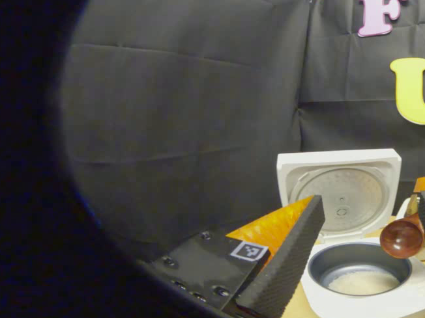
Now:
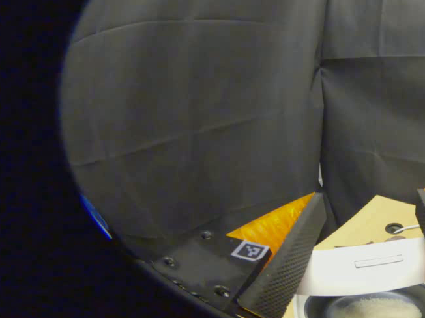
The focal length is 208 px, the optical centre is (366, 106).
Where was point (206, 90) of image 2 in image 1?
[212, 118]
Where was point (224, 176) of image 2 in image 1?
[220, 191]
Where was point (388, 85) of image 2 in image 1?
[351, 122]
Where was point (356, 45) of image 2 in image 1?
[326, 91]
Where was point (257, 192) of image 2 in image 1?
[246, 208]
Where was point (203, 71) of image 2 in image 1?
[210, 103]
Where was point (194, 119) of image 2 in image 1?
[200, 141]
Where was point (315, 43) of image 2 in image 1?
[294, 88]
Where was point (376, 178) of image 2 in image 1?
hidden
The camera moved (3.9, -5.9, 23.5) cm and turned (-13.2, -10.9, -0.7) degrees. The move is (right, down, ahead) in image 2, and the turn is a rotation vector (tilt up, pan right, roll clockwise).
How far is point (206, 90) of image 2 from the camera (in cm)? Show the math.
Same point in image 1: (212, 118)
Lens distortion: too large to triangulate
Estimated depth ≈ 52.6 cm
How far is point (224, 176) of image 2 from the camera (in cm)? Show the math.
Same point in image 1: (220, 191)
Lens distortion: too large to triangulate
Estimated depth ≈ 58.0 cm
